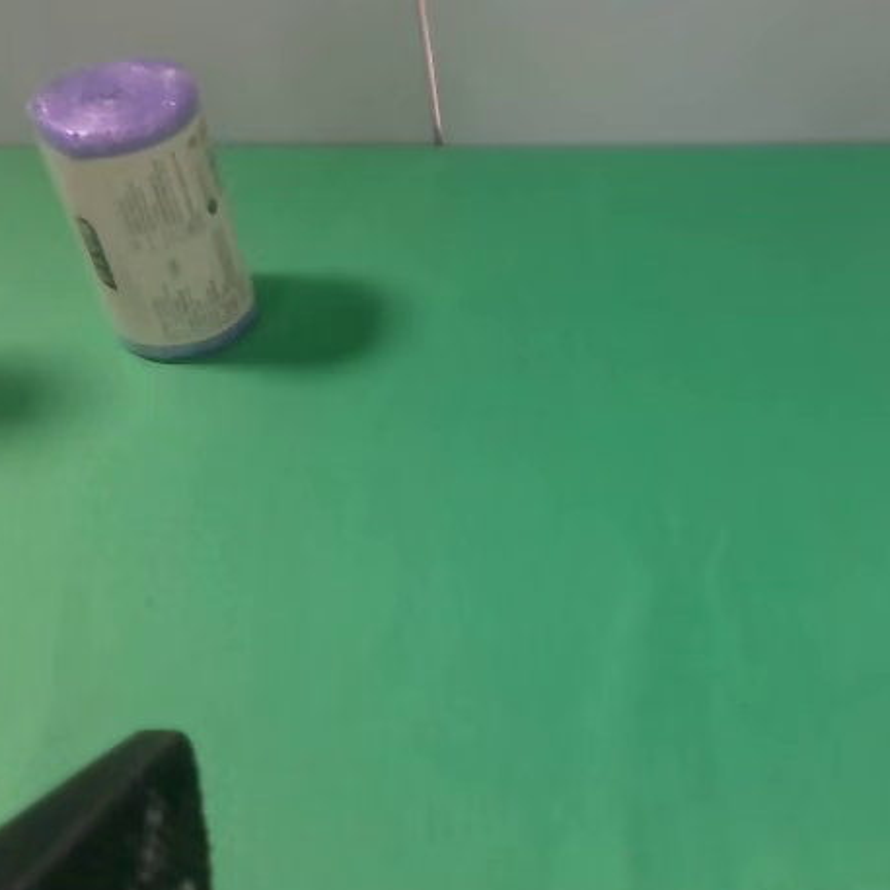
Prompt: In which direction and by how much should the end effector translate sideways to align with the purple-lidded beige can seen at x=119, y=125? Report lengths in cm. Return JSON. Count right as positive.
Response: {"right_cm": -18.2}

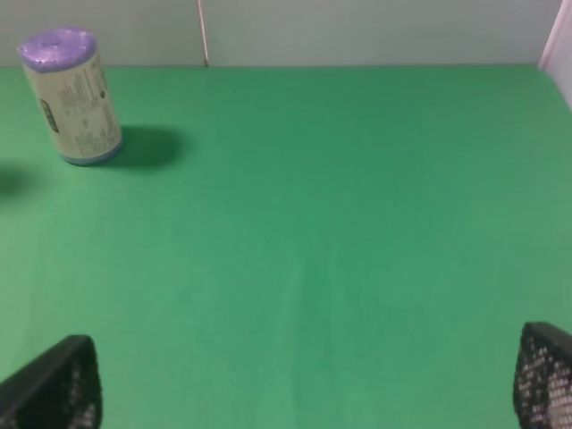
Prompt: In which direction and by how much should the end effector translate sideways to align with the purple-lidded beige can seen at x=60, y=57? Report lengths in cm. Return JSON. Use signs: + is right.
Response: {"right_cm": -18.2}

